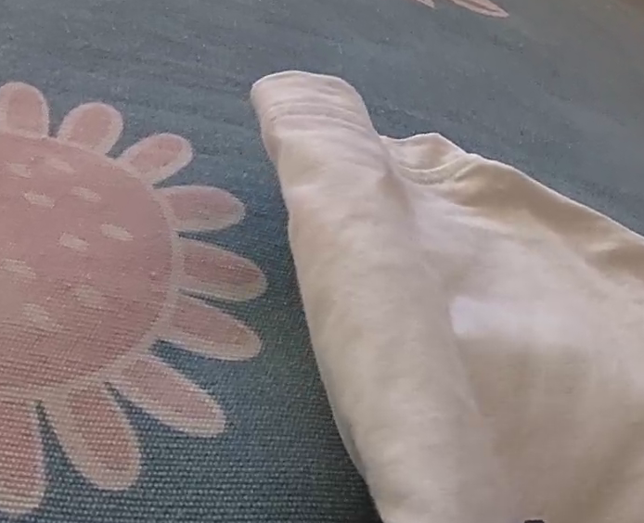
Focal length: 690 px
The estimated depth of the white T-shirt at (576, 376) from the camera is 17.3 cm.
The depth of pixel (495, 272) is 18.8 cm.
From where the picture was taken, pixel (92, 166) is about 19.9 cm away.
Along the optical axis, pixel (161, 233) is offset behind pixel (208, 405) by 2.9 cm.
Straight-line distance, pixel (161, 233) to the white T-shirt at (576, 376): 12.1 cm.
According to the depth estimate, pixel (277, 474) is 15.6 cm from the camera.
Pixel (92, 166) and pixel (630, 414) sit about 17.2 cm from each other.
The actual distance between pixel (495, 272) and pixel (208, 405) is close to 8.6 cm.
